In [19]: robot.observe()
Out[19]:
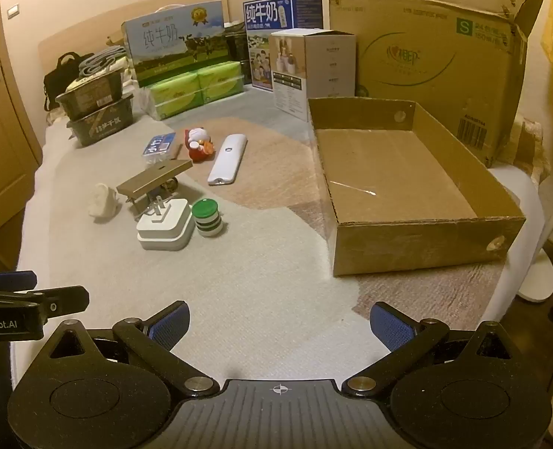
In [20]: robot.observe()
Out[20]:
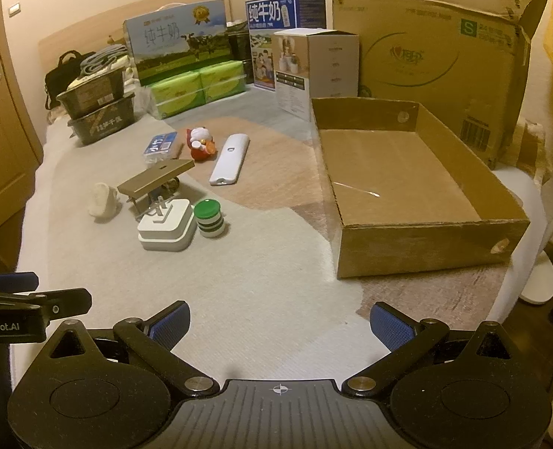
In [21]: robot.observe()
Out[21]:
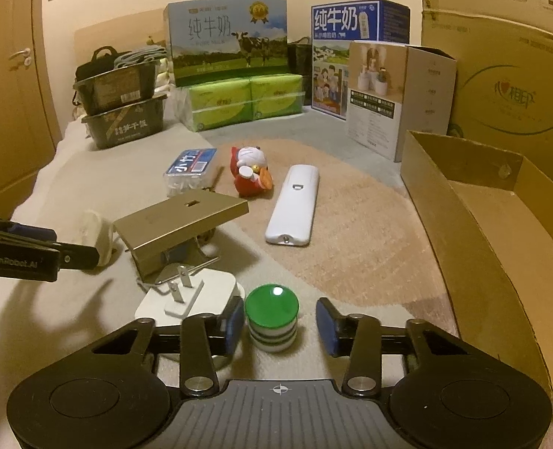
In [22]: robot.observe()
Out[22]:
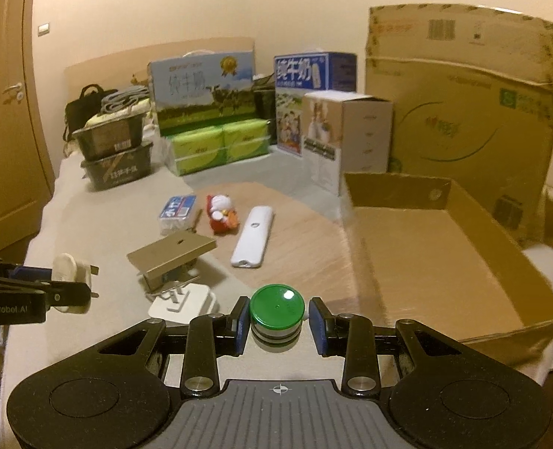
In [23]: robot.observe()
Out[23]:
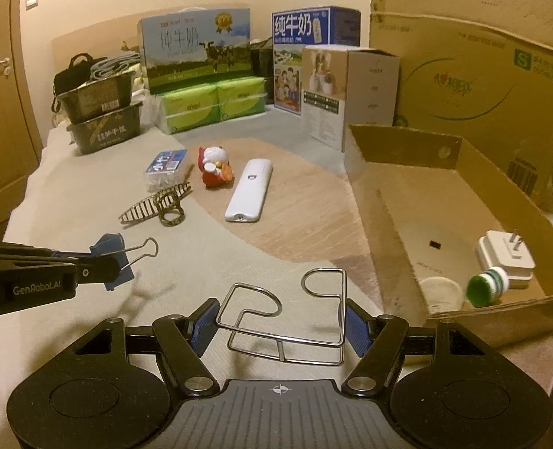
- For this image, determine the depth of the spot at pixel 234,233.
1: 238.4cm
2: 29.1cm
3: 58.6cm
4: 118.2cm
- 2
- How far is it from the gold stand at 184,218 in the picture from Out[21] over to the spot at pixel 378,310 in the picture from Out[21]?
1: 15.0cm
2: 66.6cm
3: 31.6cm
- 1
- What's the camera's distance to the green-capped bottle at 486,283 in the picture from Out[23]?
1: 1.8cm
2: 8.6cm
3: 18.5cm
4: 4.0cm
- 3
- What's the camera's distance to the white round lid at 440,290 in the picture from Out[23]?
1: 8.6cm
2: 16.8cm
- 2
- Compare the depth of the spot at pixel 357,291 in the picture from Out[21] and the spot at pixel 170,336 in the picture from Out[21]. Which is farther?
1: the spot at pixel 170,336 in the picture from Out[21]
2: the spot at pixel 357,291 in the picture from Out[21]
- 2
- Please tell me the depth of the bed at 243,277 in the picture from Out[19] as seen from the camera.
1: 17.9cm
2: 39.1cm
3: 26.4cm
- 3
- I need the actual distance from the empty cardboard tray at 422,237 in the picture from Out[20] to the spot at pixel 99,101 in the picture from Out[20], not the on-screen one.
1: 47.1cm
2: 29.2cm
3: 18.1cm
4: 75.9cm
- 4
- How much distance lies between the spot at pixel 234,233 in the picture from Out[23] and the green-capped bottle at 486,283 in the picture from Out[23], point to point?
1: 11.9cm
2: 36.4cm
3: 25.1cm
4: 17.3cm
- 3
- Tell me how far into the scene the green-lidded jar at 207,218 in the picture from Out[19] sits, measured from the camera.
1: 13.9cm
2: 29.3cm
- 2
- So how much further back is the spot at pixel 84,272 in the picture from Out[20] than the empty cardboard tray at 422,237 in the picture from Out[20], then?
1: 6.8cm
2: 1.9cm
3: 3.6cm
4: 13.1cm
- 1
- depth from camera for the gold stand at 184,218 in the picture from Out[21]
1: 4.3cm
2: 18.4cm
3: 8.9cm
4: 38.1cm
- 2
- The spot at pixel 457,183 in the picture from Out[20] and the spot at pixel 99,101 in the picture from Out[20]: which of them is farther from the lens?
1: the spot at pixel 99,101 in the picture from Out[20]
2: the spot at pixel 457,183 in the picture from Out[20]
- 1
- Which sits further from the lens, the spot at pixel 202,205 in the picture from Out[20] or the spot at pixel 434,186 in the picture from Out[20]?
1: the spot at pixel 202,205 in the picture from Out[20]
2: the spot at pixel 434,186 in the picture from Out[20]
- 2
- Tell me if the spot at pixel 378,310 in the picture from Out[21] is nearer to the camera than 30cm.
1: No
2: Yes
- 2
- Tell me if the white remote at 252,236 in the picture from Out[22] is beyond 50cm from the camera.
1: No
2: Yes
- 1
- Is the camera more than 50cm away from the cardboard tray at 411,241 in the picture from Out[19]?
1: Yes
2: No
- 2
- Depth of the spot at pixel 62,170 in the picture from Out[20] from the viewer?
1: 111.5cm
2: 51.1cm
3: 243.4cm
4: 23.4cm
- 2
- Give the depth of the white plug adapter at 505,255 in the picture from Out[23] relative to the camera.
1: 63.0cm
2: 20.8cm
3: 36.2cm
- 2
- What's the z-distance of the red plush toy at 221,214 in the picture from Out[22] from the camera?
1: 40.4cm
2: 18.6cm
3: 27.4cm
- 1
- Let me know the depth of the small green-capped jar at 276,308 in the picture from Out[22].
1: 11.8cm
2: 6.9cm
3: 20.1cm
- 1
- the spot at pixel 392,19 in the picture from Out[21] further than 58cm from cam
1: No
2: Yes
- 1
